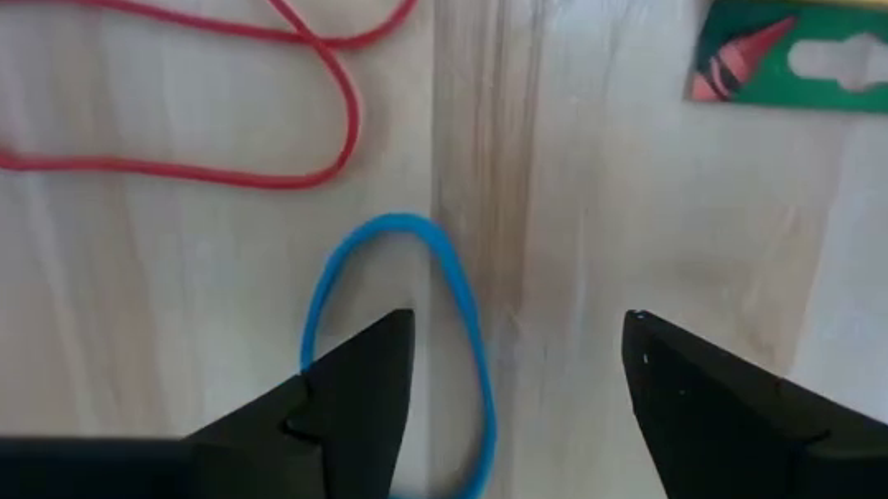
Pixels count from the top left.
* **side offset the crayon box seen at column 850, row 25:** right: 6.3 cm
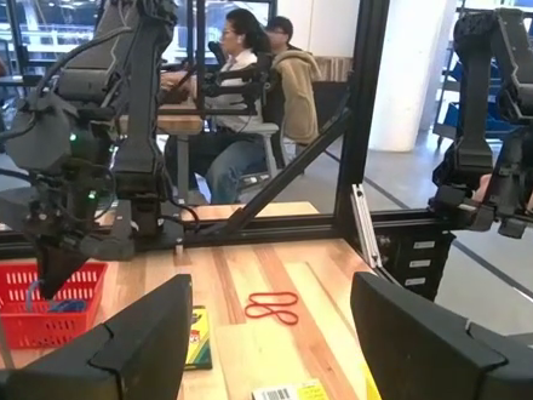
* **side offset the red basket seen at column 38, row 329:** left: 23.8 cm
